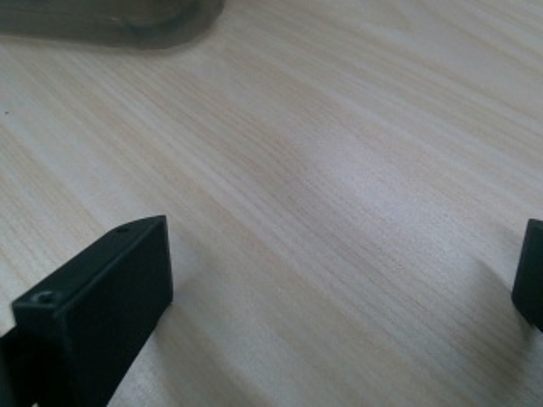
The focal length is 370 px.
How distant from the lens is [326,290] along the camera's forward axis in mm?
98

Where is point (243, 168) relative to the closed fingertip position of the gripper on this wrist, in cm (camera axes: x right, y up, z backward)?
(-2.8, 2.0, -0.6)

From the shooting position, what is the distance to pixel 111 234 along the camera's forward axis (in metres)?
0.078

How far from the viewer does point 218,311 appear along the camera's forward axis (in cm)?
9.8

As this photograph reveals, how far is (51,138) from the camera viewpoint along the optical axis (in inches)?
5.06

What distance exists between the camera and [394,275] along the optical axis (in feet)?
0.322

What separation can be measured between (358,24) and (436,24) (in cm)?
3.2

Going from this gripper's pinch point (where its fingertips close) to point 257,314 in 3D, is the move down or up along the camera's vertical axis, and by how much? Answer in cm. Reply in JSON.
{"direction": "down", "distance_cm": 2.0}

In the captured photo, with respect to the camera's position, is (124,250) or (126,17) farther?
(126,17)

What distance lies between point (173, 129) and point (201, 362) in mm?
74

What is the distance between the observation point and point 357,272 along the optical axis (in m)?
0.099

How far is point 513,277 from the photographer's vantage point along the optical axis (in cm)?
9.5

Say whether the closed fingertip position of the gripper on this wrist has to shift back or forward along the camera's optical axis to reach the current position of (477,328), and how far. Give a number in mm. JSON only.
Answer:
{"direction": "back", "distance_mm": 21}

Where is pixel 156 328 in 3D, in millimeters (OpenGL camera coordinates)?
(-29, -32, -97)

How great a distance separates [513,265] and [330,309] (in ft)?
0.173

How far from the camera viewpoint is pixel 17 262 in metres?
0.109

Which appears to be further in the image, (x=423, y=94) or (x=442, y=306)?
(x=423, y=94)

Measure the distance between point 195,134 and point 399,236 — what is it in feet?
0.239

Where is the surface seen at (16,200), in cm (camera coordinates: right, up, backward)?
(-7.7, 0.1, -11.8)

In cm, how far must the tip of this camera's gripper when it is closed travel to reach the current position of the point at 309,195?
1.3

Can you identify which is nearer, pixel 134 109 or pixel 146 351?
pixel 146 351

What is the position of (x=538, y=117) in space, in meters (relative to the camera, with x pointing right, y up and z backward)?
(0.092, 0.030, -0.118)

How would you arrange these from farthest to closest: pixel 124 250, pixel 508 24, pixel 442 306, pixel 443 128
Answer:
pixel 508 24, pixel 443 128, pixel 442 306, pixel 124 250

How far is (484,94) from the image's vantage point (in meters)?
0.125

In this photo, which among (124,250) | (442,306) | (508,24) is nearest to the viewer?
(124,250)

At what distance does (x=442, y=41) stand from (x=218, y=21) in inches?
3.52

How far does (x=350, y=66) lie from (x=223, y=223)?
76mm
